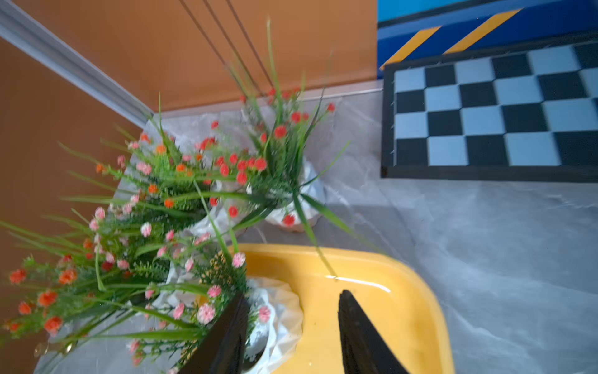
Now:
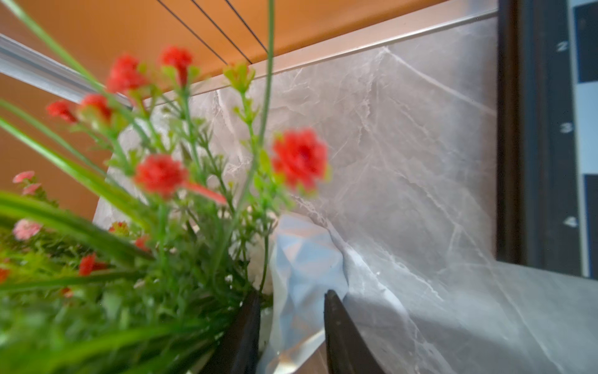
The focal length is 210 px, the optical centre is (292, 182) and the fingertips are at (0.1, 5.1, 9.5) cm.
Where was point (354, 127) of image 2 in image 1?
[327, 131]
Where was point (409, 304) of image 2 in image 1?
[350, 201]
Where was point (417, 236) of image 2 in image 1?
[353, 175]
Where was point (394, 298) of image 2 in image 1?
[344, 200]
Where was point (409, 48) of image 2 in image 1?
[351, 99]
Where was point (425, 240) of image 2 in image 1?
[356, 176]
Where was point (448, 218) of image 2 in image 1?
[365, 166]
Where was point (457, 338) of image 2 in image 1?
[367, 208]
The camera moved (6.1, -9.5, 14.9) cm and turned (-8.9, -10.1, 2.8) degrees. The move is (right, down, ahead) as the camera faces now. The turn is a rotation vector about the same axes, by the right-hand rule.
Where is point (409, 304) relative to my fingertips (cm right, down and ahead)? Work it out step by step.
Match in image 1: (350, 201)
Lens distortion: small
Corrected for the turn = (350, 201) rotated by (8.9, 10.1, -2.8) degrees = (392, 164)
Disparity in y = 164 - 304 = -140 px
Pixels from centre = 164 - 182 = -18 px
Depth = (focal length * move down - pixels from centre * move ahead) / disparity = (210 * (-9.5) - (-18) * 14.9) / (-140) = (-1995 - (-268.2)) / (-140) = -1726.8 / (-140) = 12.3 cm
Right of the camera ≈ 6.9 cm
Down from the camera ≈ 6.6 cm
Offset = (right, down, depth) - fingertips = (6.9, 6.6, 12.3) - (0.1, 5.1, 9.5) = (6.8, 1.5, 2.8) cm
Would closing now pinch that exact spot? no
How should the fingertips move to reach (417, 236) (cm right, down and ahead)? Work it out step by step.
Match in image 1: (353, 175)
Lens distortion: small
Corrected for the turn = (353, 175) rotated by (8.9, 10.1, -2.8) degrees = (396, 136)
Disparity in y = 136 - 236 = -100 px
Pixels from centre = 136 - 182 = -46 px
Depth = (focal length * move down - pixels from centre * move ahead) / disparity = (210 * (-9.5) - (-46) * 14.9) / (-100) = (-1995 - (-685.4)) / (-100) = -1309.6 / (-100) = 13.1 cm
Right of the camera ≈ 7.8 cm
Down from the camera ≈ 3.2 cm
Offset = (right, down, depth) - fingertips = (7.8, 3.2, 13.1) - (0.1, 5.1, 9.5) = (7.7, -1.9, 3.6) cm
Would closing now pinch that exact spot? no
